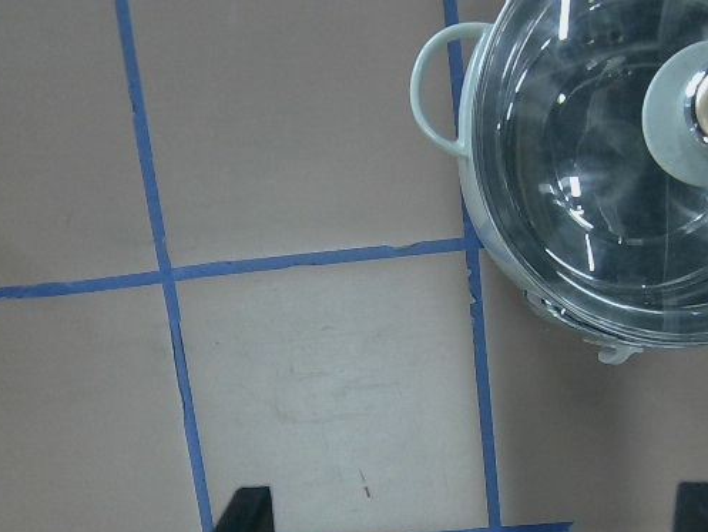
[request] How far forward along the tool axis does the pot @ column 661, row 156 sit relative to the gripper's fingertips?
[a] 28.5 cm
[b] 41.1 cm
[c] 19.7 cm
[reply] [c] 19.7 cm
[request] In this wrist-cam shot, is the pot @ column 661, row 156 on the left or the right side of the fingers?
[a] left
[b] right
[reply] [b] right
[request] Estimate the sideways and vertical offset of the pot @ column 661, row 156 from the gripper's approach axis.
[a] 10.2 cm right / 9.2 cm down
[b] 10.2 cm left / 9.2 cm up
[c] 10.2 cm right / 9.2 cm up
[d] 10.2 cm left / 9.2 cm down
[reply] [c] 10.2 cm right / 9.2 cm up
